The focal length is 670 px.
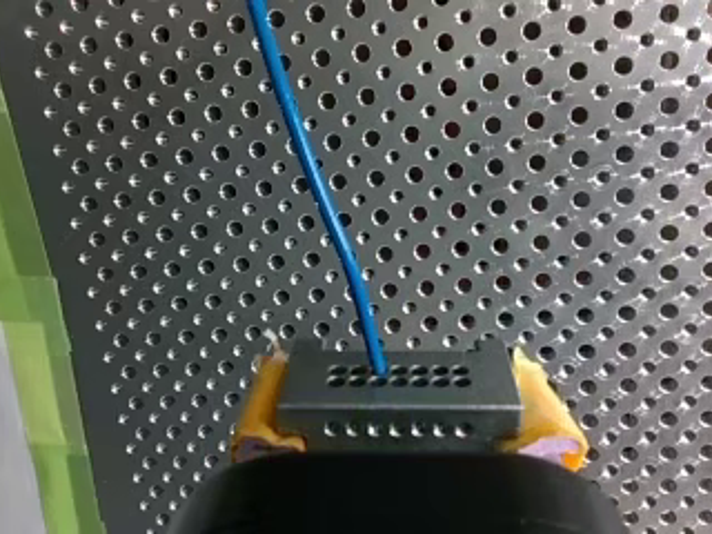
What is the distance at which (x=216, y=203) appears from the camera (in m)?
0.362

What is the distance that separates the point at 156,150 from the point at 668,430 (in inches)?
12.13

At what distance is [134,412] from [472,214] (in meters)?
0.234

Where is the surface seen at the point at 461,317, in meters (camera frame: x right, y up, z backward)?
(0.056, -0.027, -0.352)

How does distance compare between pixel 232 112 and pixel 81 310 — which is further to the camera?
pixel 81 310

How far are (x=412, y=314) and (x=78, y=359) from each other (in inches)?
7.96

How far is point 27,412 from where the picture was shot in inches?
16.68

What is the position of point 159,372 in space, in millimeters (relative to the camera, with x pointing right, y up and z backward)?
(-116, -62, -400)

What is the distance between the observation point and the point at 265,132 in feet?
1.137

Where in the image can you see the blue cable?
(319, 190)

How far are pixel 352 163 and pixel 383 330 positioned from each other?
0.091 m

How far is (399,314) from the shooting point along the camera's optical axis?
35.8 centimetres

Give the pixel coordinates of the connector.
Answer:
(399, 386)

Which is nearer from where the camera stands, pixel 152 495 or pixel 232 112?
pixel 232 112

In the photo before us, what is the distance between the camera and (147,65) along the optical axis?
0.350 metres

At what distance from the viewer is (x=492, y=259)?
0.341 m

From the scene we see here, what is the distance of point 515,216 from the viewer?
33.3 cm

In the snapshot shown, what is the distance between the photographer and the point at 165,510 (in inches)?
16.66

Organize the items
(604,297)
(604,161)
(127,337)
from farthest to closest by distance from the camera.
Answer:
(127,337), (604,297), (604,161)
